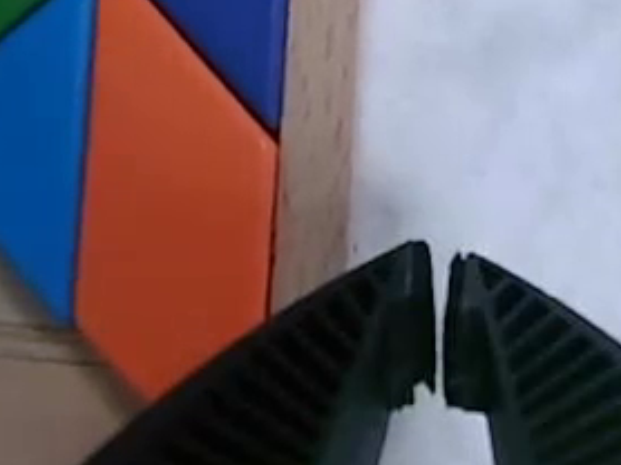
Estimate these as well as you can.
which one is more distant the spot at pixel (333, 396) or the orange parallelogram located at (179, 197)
orange parallelogram located at (179, 197)
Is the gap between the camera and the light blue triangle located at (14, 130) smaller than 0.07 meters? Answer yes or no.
no
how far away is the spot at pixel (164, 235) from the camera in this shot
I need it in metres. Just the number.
0.146
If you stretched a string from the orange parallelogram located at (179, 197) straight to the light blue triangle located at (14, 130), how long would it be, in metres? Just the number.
0.025
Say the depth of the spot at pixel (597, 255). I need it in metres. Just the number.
0.144
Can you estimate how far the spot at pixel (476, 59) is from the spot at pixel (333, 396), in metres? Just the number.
0.062
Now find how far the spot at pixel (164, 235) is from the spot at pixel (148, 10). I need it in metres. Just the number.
0.032
